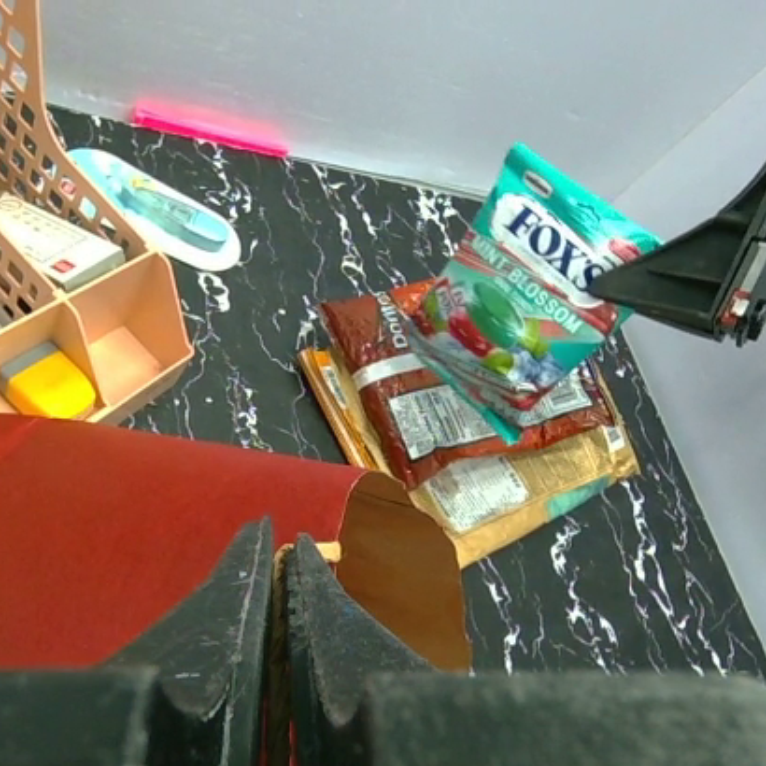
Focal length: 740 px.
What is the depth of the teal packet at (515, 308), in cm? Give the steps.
True span ≈ 17.9 cm
Endpoints: (459, 390), (594, 195)
Apparent span = √((594 - 459)² + (390 - 195)²) = 237 px
Depth = focal length × true span / apparent span = 740 × 17.9 / 237 = 55.9 cm
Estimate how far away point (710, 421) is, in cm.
83.3
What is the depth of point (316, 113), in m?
0.731
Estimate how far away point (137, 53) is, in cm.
63.0
